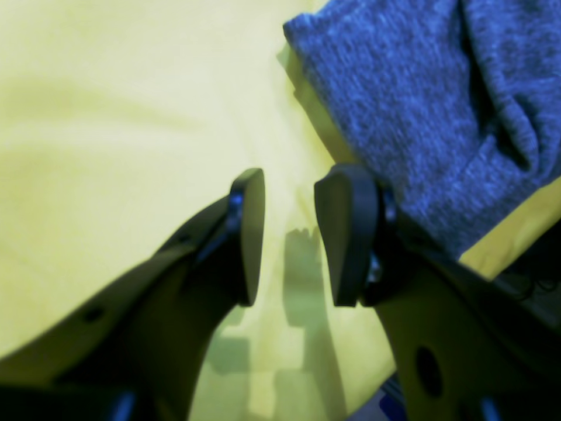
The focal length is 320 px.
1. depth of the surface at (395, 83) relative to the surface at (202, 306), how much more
68 mm
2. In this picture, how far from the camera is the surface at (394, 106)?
153 mm
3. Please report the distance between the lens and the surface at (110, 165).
146 mm
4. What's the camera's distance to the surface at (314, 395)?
147 mm
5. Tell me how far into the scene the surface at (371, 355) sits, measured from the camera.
153 mm
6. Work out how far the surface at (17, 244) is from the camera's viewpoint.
138 mm
